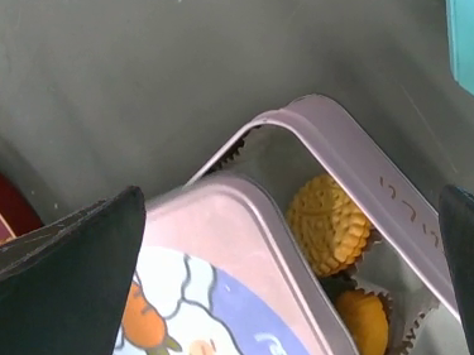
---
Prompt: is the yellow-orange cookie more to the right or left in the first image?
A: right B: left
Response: A

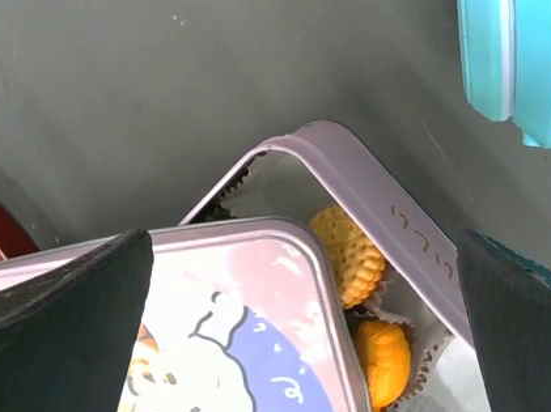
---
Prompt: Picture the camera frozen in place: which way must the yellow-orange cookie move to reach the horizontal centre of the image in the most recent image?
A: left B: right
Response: A

